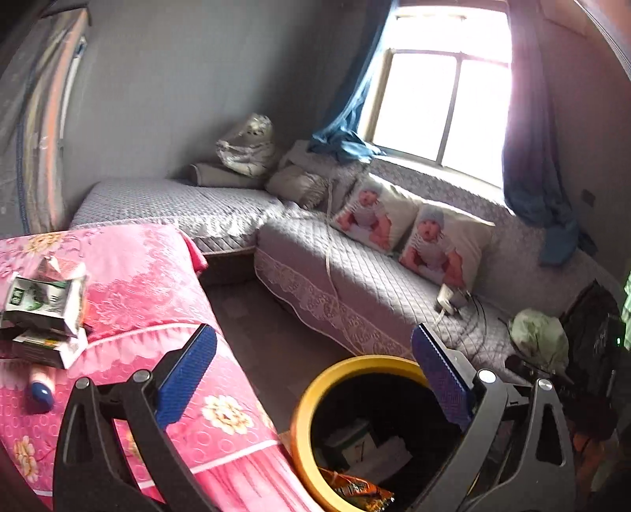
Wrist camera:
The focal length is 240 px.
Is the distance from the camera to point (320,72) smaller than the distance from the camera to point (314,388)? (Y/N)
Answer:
N
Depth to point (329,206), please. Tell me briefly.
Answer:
1.52 m, roughly.
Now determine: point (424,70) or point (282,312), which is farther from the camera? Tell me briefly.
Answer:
Probably point (424,70).
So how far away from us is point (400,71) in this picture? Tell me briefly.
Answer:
About 1.60 m from the camera.
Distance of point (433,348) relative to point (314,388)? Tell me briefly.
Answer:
0.22 m or so.
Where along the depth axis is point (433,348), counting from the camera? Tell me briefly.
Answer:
It's about 0.09 m away.
